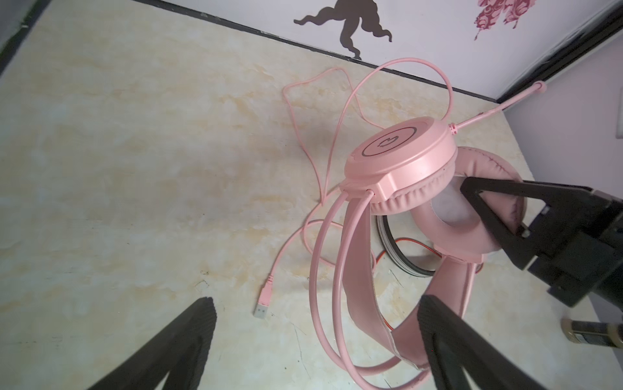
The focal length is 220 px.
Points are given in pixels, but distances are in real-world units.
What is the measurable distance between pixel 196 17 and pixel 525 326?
87.7cm

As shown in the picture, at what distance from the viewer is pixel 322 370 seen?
0.287 m

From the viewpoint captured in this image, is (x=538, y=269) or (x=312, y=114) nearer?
(x=538, y=269)

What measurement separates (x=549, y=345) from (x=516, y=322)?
3.19 inches

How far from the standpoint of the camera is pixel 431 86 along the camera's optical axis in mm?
625

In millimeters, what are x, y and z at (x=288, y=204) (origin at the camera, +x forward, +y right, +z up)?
(359, -43, -29)

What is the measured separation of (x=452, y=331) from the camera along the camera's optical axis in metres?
0.070

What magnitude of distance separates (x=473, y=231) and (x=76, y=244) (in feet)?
1.435

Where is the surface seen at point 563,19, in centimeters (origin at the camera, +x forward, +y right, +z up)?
(55.4, 63.6, 39.5)

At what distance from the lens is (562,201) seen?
153 millimetres

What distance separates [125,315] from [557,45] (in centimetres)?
109.7

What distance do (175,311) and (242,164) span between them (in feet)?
0.672

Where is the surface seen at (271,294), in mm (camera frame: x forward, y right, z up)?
(302, -60, -141)

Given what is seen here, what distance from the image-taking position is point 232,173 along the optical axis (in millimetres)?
348

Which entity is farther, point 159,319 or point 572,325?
point 572,325

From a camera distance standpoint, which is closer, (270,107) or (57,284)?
(57,284)

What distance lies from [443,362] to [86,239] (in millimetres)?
370

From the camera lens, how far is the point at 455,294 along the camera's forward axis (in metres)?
0.213

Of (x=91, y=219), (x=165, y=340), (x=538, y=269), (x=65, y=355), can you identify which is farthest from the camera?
(x=91, y=219)

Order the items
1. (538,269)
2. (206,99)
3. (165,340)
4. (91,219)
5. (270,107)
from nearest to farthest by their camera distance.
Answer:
(165,340) < (538,269) < (91,219) < (206,99) < (270,107)

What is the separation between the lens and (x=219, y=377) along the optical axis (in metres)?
0.253

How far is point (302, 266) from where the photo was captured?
1.080 ft

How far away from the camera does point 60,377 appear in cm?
21.7
